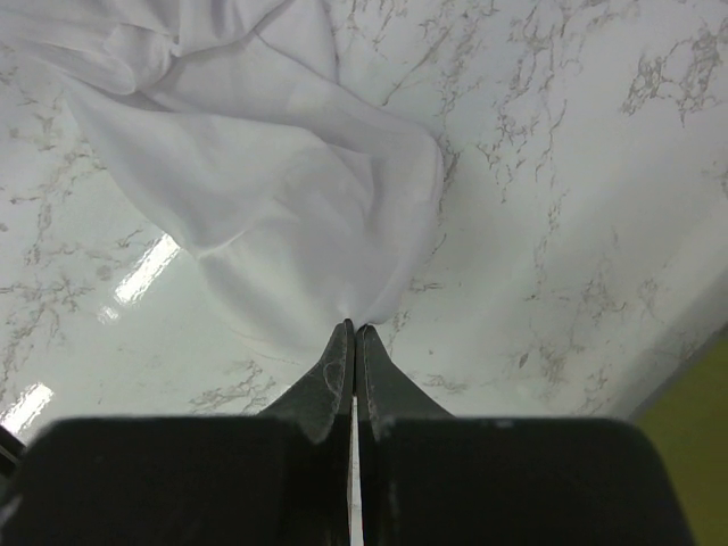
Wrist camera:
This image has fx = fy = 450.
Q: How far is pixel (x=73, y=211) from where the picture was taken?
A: About 37.1 cm.
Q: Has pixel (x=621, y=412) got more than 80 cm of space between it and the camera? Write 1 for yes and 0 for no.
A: 0
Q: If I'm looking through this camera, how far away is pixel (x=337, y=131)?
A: About 36.3 cm.
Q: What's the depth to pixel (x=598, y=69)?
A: About 36.2 cm.
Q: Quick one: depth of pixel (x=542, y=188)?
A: About 37.1 cm.
